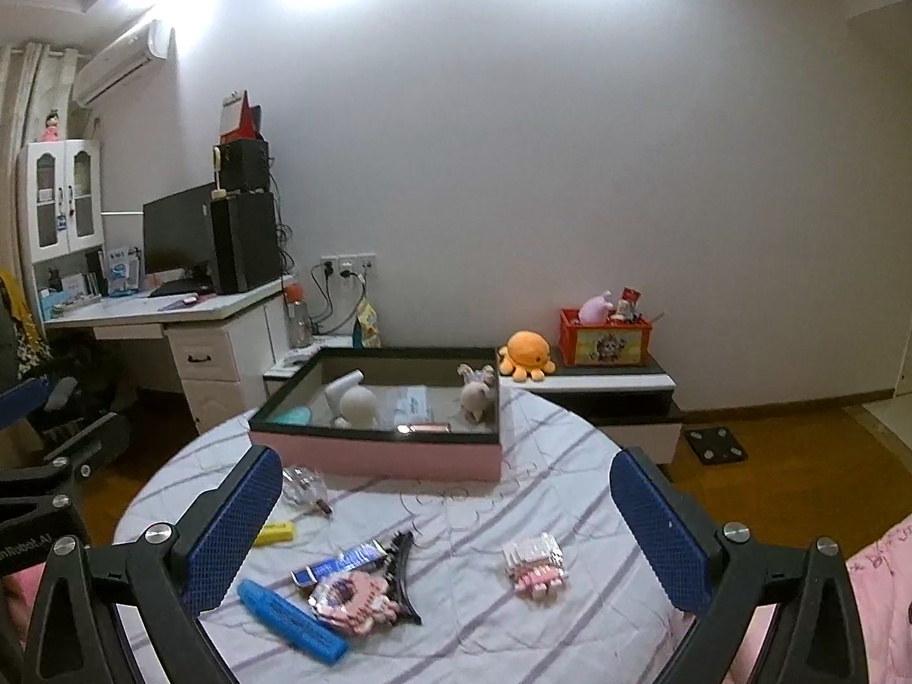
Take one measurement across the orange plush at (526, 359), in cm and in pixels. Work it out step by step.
True size ≈ 14.9 cm
Opposite edges: (525, 331), (528, 376)
Apparent size = √((528 − 525)² + (376 − 331)²) = 45 px
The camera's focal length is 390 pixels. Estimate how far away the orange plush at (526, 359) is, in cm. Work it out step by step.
Distance from the camera = focal length × true size ÷ apparent size = 390 × 14.9 ÷ 45 = 129.1 cm
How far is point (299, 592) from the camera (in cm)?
23.8
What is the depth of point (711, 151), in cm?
119.1
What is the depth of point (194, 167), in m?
1.482
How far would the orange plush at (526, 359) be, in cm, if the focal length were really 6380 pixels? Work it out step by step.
Distance from the camera = focal length × true size ÷ apparent size = 6380 × 14.9 ÷ 45 = 2112.5 cm
